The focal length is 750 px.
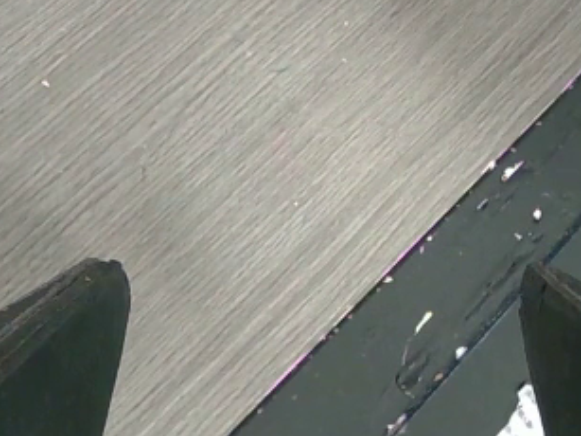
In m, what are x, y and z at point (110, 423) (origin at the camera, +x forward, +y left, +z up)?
(0.335, 0.078, -0.090)

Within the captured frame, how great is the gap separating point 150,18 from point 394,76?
123 millimetres

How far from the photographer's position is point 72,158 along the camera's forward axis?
0.330 meters

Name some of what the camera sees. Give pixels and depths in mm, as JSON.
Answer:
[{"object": "black rail", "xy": [489, 277], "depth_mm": 390}]

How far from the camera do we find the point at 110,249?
13.18 inches

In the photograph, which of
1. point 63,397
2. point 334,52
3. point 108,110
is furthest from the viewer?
point 334,52

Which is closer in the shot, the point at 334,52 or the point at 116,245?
the point at 116,245

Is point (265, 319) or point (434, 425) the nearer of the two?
point (265, 319)

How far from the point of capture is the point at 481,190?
38.8cm

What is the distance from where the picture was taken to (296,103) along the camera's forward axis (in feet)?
1.176

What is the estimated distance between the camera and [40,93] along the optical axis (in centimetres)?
32.6

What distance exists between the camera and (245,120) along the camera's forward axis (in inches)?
13.84

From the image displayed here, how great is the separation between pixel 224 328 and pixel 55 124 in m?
0.118

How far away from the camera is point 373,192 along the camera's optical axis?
37.0cm

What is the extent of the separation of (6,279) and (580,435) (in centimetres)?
26.6

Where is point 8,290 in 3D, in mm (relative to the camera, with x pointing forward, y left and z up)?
(323, 119, -31)

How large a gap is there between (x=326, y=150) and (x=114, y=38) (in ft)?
0.364

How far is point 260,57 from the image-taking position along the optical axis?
1.159 feet
